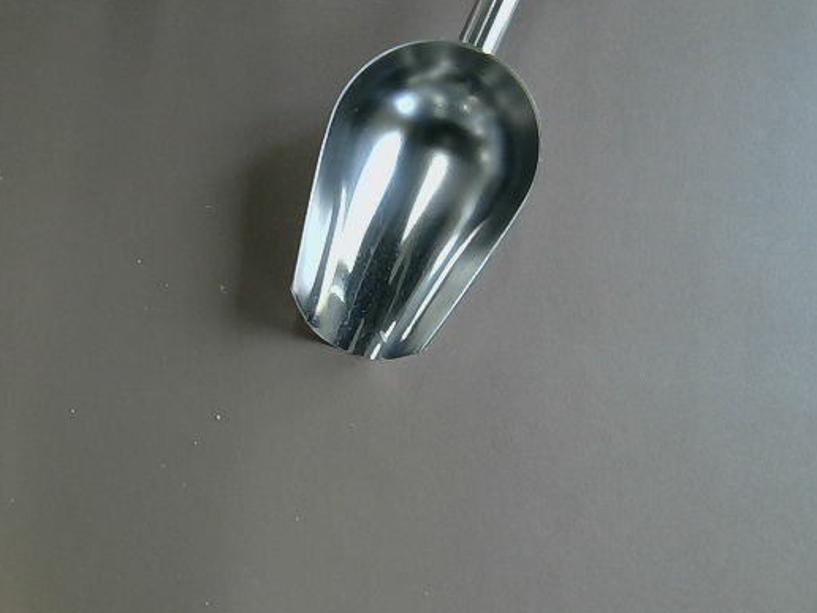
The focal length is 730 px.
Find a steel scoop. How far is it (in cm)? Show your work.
Pixel: (425, 171)
Edge pixels: (329, 123), (532, 174)
Apparent span = sqrt((532 - 329)^2 + (174 - 123)^2) = 209 px
Physical span: about 9.6 cm
Depth = focal length * physical span / apparent span = 730 * 9.6 / 209 = 33.5 cm
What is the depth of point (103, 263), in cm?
36.7
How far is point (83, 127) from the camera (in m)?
0.38
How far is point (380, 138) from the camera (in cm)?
35.0
